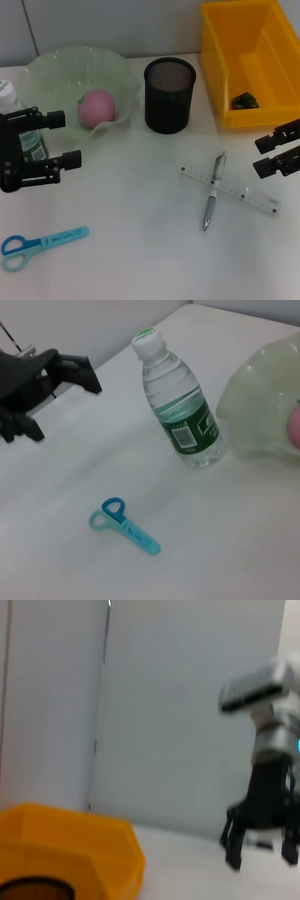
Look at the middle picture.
Going straight from the scissors near (123,524) to the bottle near (180,414) covers 15 cm.
To fit around the bottle near (180,414), the fingers should spread 6 cm.
The estimate for the length of the bottle near (180,414) is 18 cm.
